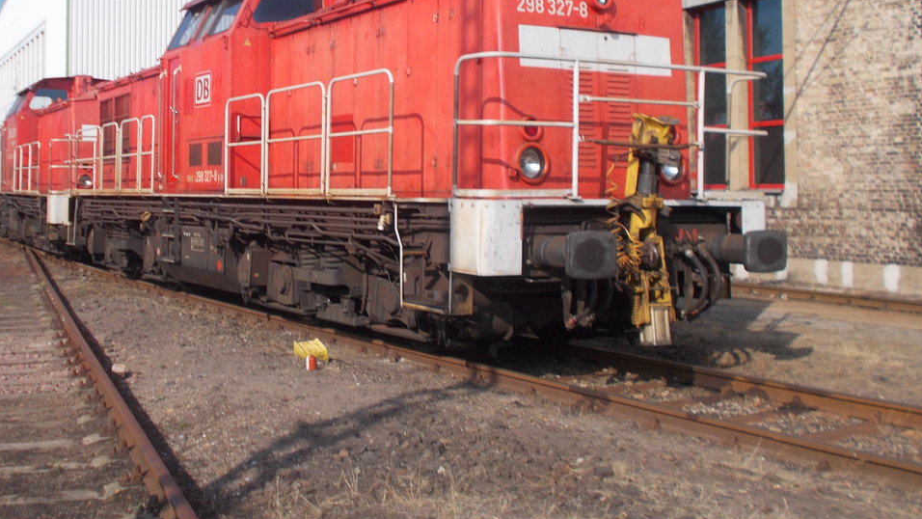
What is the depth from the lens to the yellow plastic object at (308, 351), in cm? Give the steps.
Edges: (292, 345), (328, 352)
Physical size parallel to the image plane: about 30.8 cm
Size in pixels = sqrt((328 - 292)^2 + (352 - 345)^2) = 37 px
Focal length: about 880 px
Depth = focal length * physical size / size in pixels = 880 * 30.8 / 37 = 732.5 cm
